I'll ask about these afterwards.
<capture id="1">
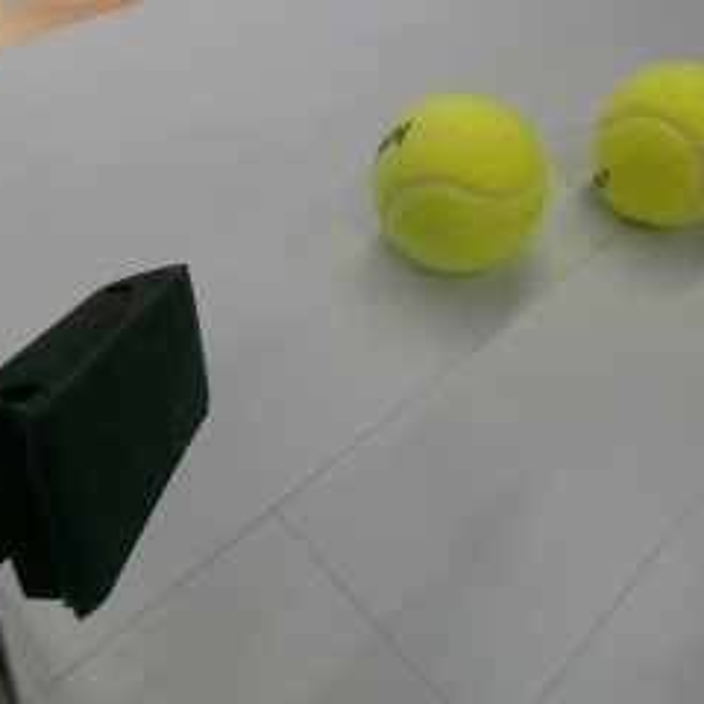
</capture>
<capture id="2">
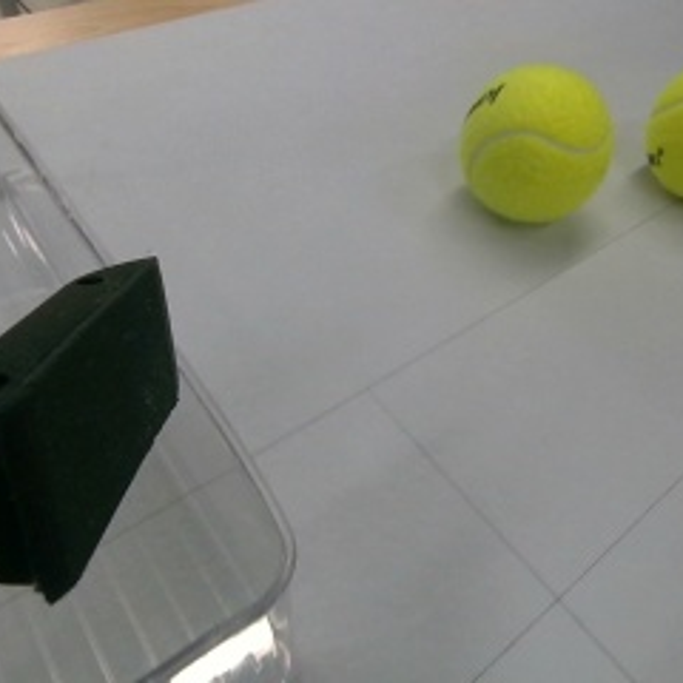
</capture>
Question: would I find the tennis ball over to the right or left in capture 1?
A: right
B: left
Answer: A

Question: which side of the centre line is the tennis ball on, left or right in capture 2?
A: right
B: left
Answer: A

